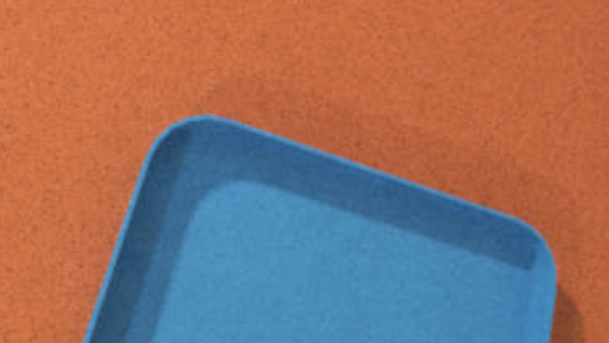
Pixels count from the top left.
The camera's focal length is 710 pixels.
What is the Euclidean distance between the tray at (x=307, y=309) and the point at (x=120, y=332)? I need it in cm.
Somewhere around 8.2 cm.
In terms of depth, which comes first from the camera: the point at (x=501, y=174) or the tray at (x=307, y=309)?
The tray at (x=307, y=309) is closer.
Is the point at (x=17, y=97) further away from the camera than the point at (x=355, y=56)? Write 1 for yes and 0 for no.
0
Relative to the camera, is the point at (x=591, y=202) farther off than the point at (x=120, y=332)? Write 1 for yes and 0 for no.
1
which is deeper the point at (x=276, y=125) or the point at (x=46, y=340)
The point at (x=276, y=125), it's more distant.
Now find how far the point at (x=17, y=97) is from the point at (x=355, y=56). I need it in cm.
Somewhere around 16.2 cm.
